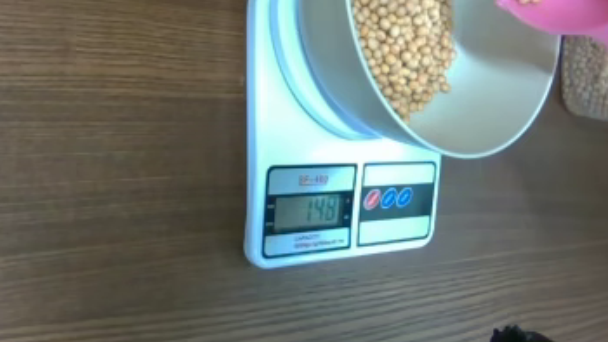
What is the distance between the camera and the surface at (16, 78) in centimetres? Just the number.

26.1

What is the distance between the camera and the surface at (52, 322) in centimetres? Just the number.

27.5

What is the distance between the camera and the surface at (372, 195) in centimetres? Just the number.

37.3

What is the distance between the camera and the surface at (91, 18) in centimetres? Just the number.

28.1

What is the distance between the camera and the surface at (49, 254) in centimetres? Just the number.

27.3

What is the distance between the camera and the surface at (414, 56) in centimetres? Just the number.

34.4

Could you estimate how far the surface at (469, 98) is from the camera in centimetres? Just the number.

36.0

